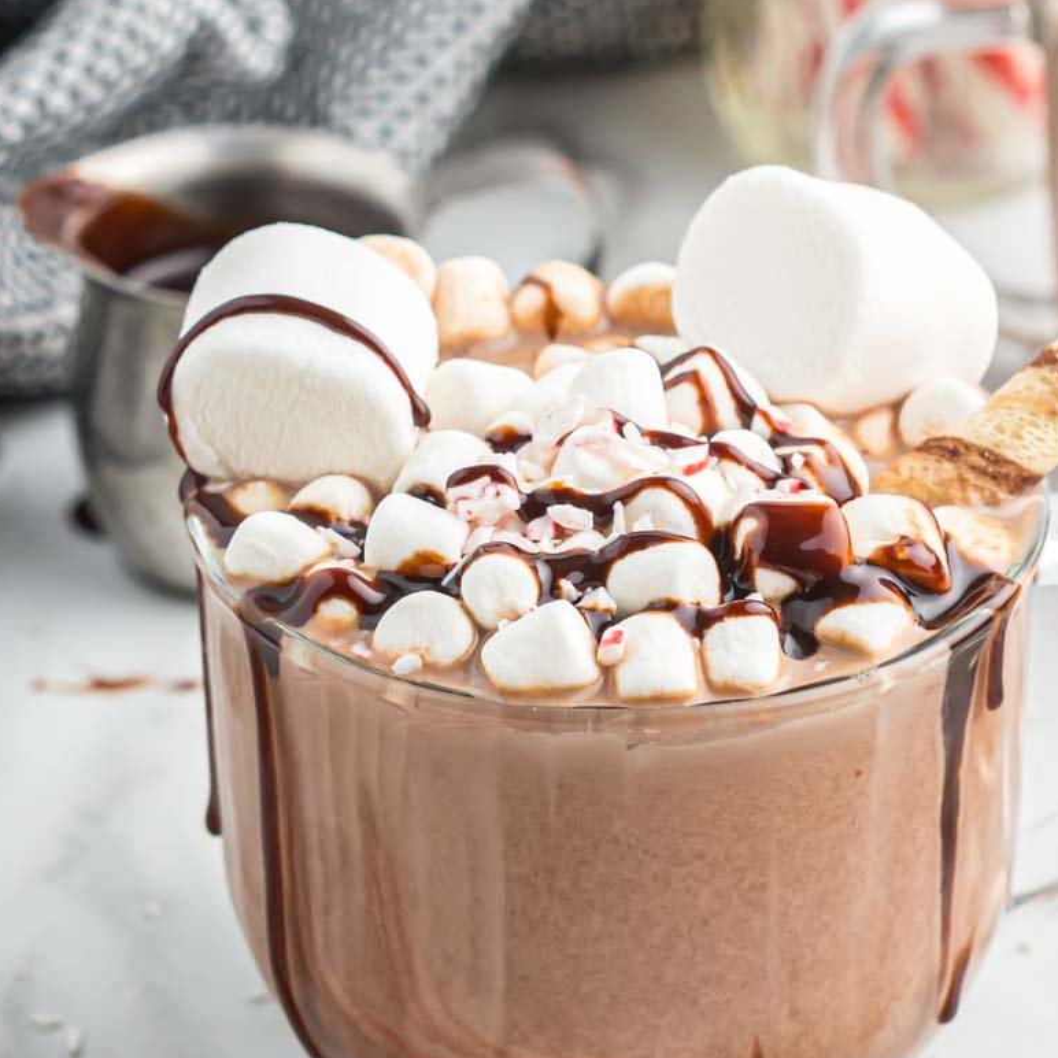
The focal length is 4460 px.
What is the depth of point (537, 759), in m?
0.50
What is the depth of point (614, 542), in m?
0.50
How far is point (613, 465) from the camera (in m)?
0.51
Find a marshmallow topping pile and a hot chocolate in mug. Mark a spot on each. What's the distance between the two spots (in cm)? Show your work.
Marshmallow topping pile: at (588, 443), depth ≈ 50.9 cm
Hot chocolate in mug: at (674, 855), depth ≈ 50.2 cm
Offset across the image ≈ 4.7 cm
Depth offset = 50.9 − 50.2 = 0.7 cm
Straight-line distance = √(offset across the image² + depth offset²) = √(4.7² + 0.7²) = 4.8 cm
